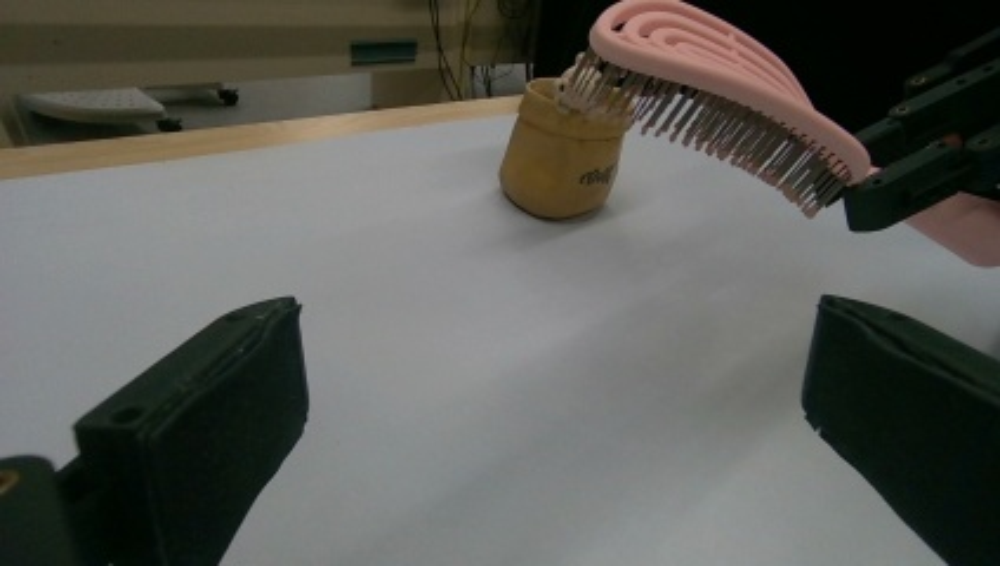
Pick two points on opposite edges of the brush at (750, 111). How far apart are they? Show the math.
Real span ~ 10.8 cm
Edge pixels: (590, 40), (868, 163)
Apparent span = sqrt((868 - 590)**2 + (163 - 40)**2) = 304 px
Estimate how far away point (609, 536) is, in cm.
18.3
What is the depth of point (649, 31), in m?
0.18
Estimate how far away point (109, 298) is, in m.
0.24
